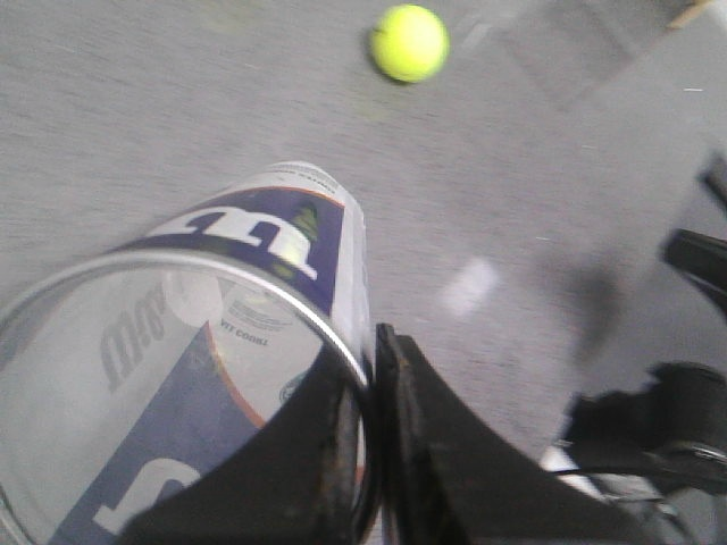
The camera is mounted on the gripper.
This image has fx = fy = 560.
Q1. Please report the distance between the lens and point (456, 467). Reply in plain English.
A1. The depth of point (456, 467) is 70 millimetres.

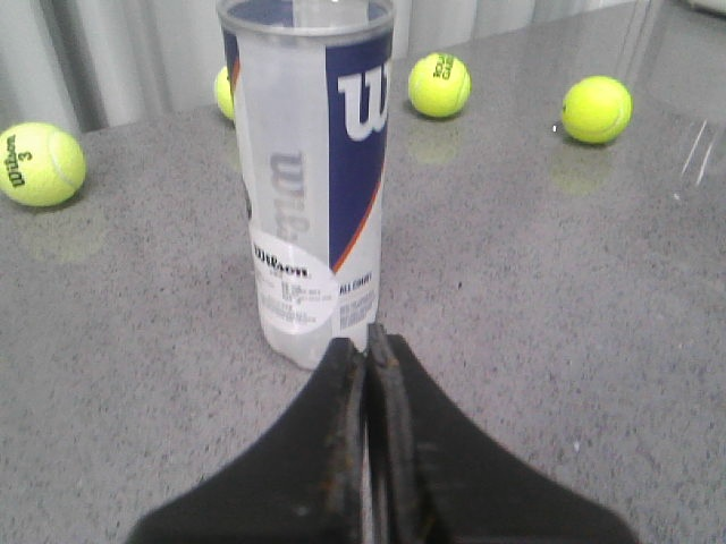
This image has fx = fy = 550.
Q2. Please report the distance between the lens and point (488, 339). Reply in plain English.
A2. The depth of point (488, 339) is 361 millimetres.

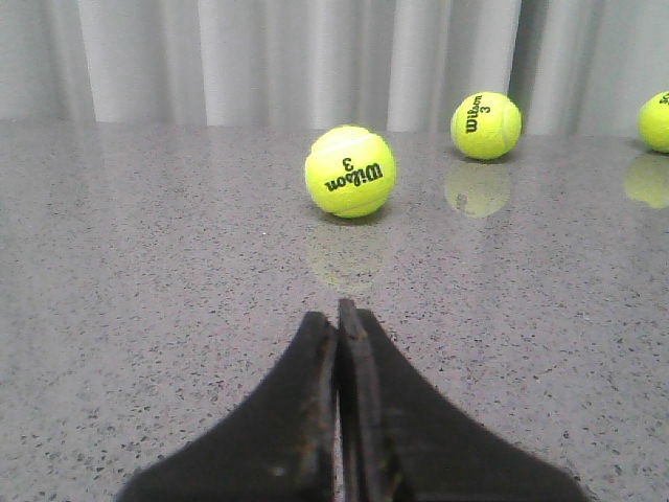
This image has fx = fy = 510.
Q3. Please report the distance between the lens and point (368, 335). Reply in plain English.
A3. The depth of point (368, 335) is 105 millimetres.

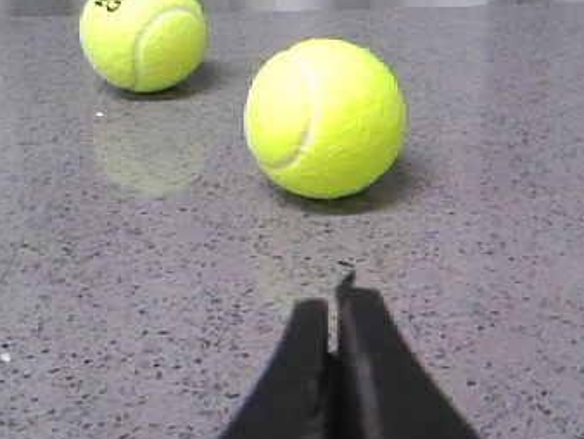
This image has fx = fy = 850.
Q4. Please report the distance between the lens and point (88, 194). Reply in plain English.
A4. The depth of point (88, 194) is 366 millimetres.

